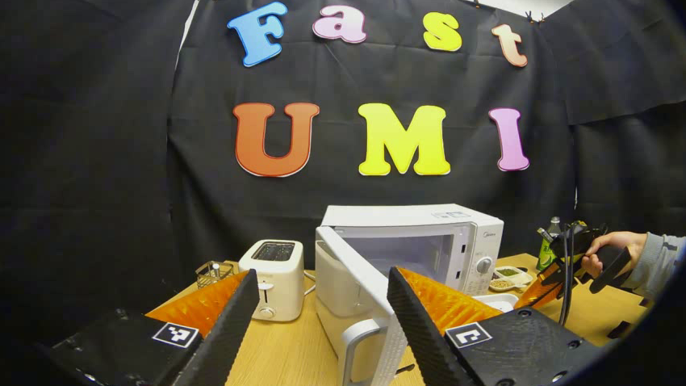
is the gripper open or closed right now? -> the gripper is open, with a wide gap between its two fingers.
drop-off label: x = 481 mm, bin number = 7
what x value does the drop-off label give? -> the drop-off label gives x as 481 mm.
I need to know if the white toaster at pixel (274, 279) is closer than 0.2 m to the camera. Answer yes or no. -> no
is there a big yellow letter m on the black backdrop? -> yes, there's a yellow m in the lower row of letters.
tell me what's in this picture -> a gripper's view of a wooden table with some white kitchen appliances on it, a person's hand holding a device on the right, and big colorful letters on a black curtain behind.
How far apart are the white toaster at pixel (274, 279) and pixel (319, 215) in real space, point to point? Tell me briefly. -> Best guess: 0.427 m.
